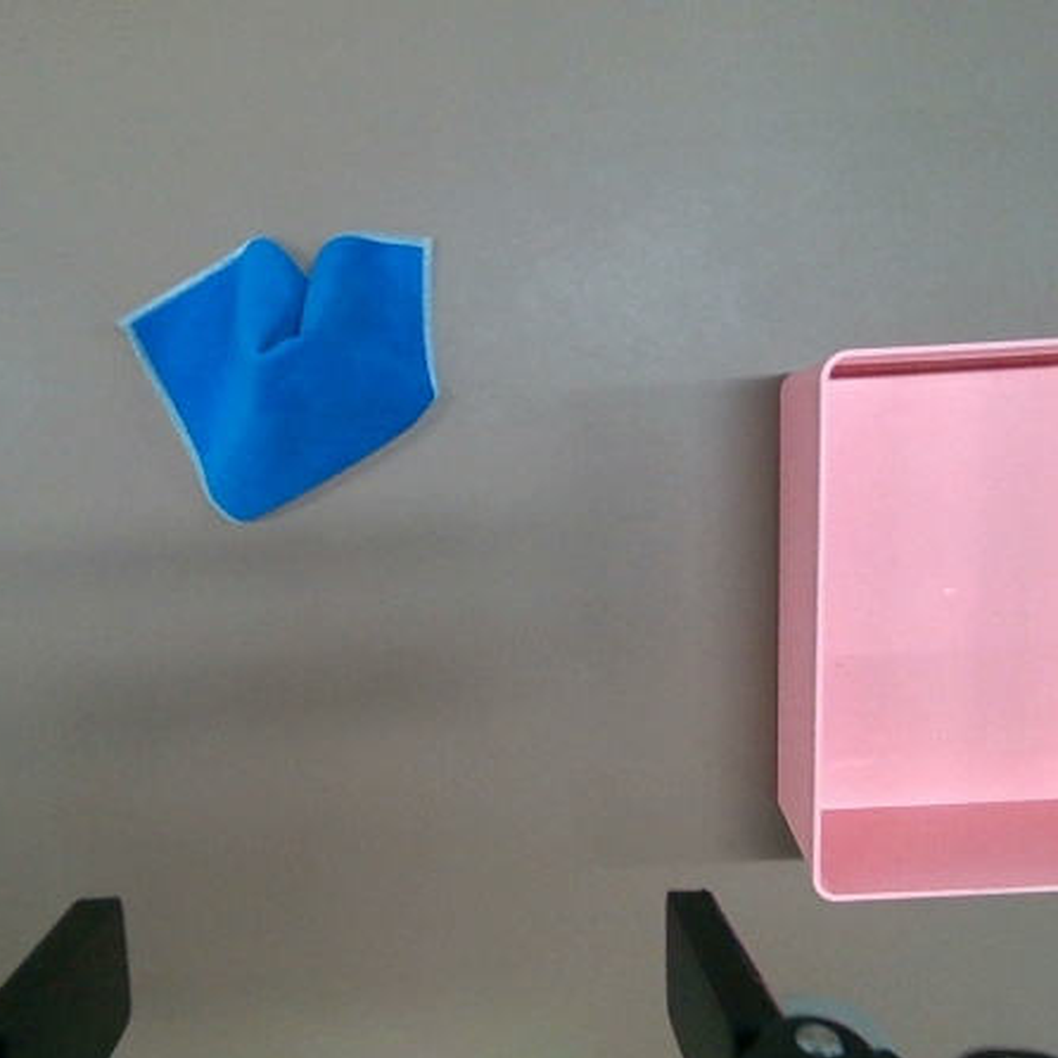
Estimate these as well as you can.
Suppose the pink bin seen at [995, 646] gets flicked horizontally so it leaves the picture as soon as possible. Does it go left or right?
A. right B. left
A
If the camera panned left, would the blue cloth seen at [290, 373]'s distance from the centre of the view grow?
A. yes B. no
B
